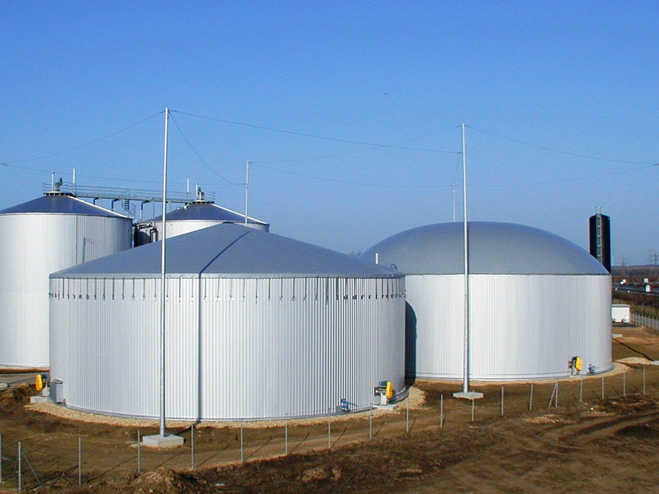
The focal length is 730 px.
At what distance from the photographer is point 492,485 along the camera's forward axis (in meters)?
21.2

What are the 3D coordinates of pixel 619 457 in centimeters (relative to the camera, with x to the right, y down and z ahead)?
(985, 715, 2486)

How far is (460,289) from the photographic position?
42.4m

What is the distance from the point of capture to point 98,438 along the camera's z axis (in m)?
26.9

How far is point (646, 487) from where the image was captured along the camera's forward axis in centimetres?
2149

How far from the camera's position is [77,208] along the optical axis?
51.5 m

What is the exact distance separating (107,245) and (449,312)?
25.0 m

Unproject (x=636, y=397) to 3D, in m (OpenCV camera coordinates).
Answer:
(15.29, 7.47, 36.39)

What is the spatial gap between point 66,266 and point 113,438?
2552 centimetres

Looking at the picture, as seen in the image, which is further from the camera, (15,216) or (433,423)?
(15,216)

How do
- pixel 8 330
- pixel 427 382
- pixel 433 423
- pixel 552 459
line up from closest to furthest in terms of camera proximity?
pixel 552 459 < pixel 433 423 < pixel 427 382 < pixel 8 330

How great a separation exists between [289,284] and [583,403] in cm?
1570

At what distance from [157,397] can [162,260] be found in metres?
6.78

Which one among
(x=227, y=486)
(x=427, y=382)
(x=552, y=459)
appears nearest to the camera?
(x=227, y=486)

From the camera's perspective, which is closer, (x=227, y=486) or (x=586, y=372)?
(x=227, y=486)

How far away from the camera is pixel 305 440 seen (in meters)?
26.4

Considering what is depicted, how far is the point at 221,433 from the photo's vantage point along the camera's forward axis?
27355 mm

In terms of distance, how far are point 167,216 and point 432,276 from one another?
27.1 m

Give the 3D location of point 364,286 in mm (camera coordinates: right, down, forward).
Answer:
(1535, 1748, 32171)

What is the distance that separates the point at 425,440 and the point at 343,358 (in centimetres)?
603

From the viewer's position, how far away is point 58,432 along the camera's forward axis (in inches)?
1102

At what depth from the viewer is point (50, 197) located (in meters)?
52.4

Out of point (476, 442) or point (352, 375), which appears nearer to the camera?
point (476, 442)
